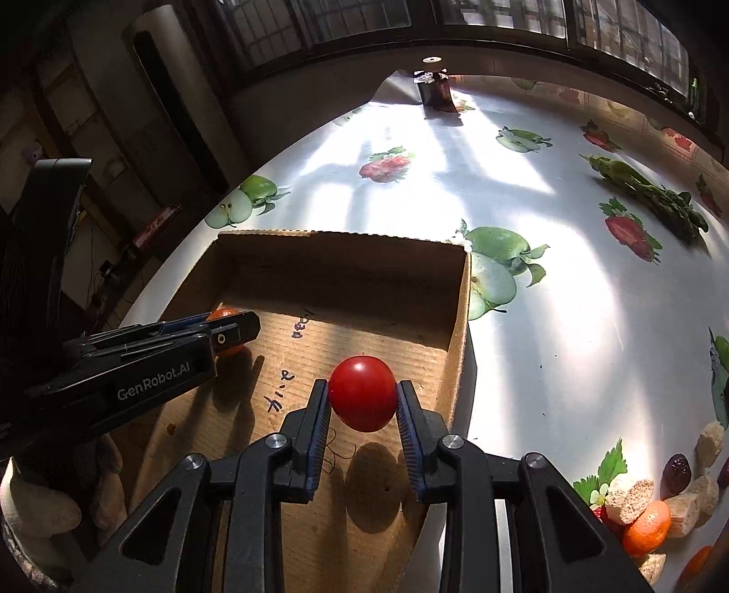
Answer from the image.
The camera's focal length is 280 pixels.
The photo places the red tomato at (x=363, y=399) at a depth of 4 inches.
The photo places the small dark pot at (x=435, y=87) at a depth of 13 inches.
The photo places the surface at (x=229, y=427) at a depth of 6 inches.
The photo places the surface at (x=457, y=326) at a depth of 5 inches.
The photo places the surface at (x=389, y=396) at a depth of 4 inches.
